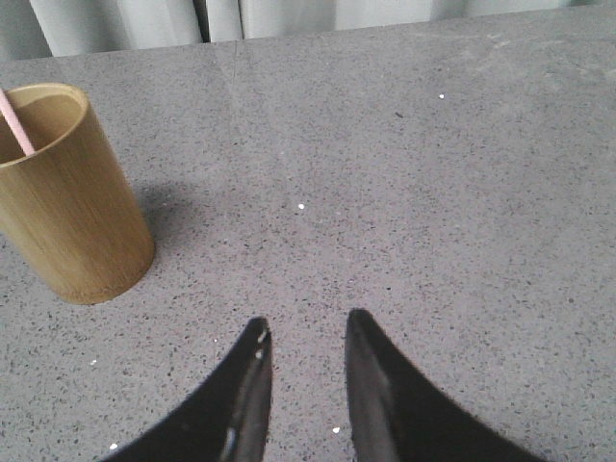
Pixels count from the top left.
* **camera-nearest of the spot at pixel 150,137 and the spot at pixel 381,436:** spot at pixel 381,436
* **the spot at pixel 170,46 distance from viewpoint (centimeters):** 59
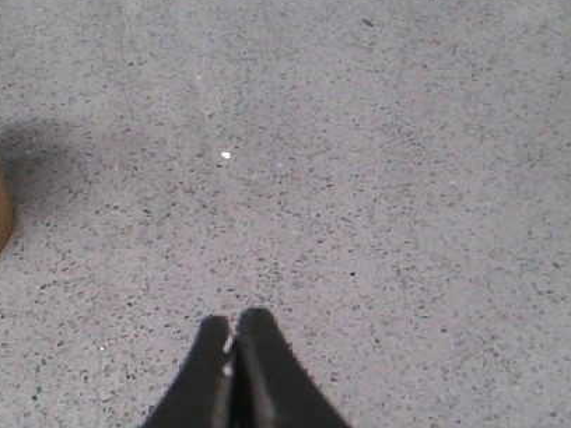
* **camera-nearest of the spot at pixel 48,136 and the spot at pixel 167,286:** spot at pixel 167,286
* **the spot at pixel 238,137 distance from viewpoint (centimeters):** 40
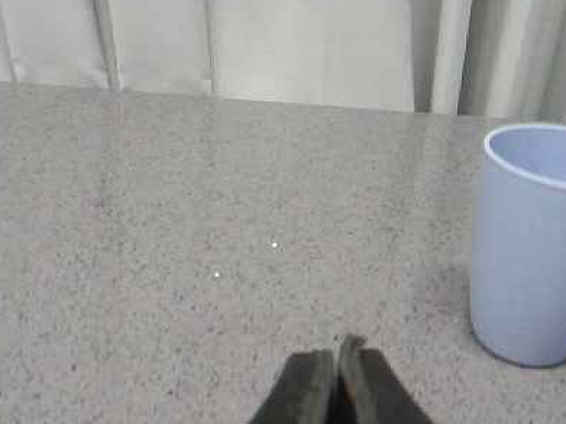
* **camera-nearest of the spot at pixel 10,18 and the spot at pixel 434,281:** spot at pixel 434,281
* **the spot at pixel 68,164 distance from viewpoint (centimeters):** 53
